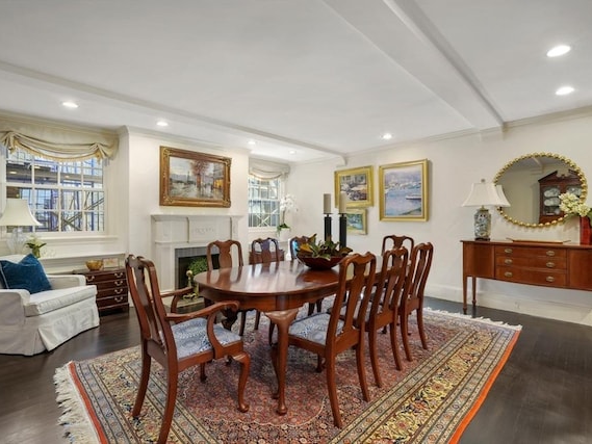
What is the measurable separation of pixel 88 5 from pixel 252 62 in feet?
3.65

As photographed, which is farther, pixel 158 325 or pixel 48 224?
pixel 48 224

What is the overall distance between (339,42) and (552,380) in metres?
2.92

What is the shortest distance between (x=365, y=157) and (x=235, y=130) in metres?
2.53

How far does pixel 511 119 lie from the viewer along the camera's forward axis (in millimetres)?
4022

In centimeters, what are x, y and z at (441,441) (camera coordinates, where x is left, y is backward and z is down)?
(-78, -171, 118)

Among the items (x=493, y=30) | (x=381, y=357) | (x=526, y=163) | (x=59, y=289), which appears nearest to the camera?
(x=493, y=30)

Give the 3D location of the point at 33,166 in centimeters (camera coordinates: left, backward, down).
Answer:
(333, -405, -70)

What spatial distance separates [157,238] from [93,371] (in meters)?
2.30

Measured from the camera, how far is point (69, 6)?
1903 millimetres

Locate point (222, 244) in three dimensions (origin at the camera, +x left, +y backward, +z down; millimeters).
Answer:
(758, -3271, 235)

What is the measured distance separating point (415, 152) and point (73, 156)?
16.2 ft

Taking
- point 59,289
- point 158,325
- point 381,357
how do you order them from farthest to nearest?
point 59,289, point 381,357, point 158,325

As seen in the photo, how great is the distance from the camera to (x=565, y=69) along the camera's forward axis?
2.68 m

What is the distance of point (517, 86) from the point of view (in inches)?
120

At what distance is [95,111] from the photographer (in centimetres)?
373

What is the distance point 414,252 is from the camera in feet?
8.52

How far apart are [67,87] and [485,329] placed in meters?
4.78

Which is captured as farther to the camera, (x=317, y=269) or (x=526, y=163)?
(x=526, y=163)

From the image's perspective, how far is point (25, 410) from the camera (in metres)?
1.99

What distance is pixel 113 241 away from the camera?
14.9ft

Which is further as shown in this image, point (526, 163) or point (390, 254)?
point (526, 163)

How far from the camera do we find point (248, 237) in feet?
19.7
